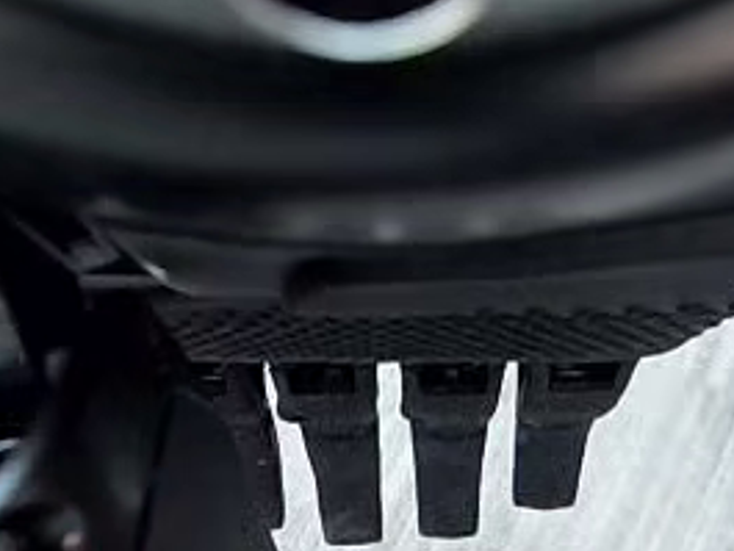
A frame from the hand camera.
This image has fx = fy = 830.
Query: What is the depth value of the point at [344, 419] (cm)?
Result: 12 cm, roughly.
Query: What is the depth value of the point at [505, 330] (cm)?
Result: 8 cm, roughly.
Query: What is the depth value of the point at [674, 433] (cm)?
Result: 60 cm, roughly.
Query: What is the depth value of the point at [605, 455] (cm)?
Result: 61 cm, roughly.
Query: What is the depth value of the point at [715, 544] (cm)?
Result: 56 cm, roughly.
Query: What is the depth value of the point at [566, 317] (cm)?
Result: 7 cm, roughly.
